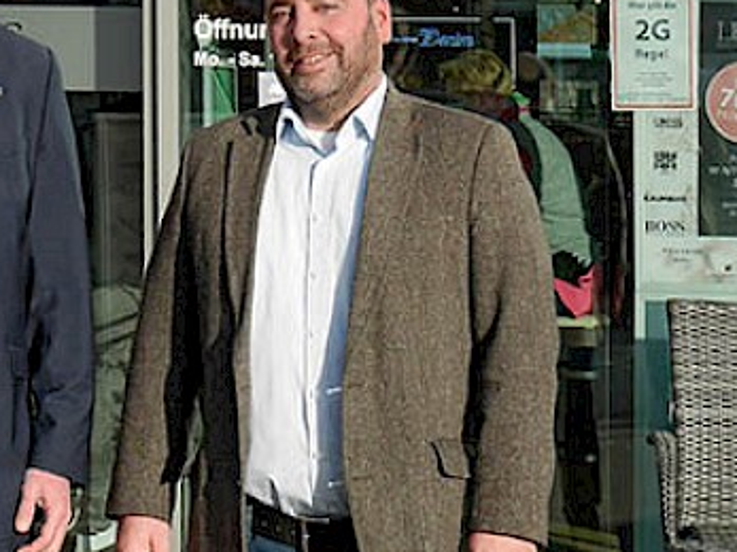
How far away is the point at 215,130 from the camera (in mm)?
3890

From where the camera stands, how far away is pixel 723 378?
656 centimetres

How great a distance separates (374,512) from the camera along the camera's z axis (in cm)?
360

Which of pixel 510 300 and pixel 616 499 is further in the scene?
pixel 616 499

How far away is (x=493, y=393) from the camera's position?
3.66 m

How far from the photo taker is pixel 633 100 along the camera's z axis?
22.8ft

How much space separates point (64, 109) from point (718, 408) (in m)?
2.99

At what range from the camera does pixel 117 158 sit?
7.26 m

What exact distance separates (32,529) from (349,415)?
0.56m

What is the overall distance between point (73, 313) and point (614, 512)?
350cm

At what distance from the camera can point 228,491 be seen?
3.74 metres

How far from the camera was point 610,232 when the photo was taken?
7013mm

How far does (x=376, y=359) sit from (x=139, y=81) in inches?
144

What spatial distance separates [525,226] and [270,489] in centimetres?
52

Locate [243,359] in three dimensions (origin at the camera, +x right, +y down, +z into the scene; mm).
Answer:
(-180, 121, 3702)

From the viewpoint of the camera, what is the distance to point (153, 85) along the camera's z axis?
23.1ft

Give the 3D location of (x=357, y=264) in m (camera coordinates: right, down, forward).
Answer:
(-0.02, -0.02, 3.66)

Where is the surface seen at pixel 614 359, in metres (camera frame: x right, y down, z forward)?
(0.66, 0.23, 7.03)

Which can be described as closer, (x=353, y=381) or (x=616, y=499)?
(x=353, y=381)

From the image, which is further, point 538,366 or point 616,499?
point 616,499

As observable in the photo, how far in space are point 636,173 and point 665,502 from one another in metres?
1.10
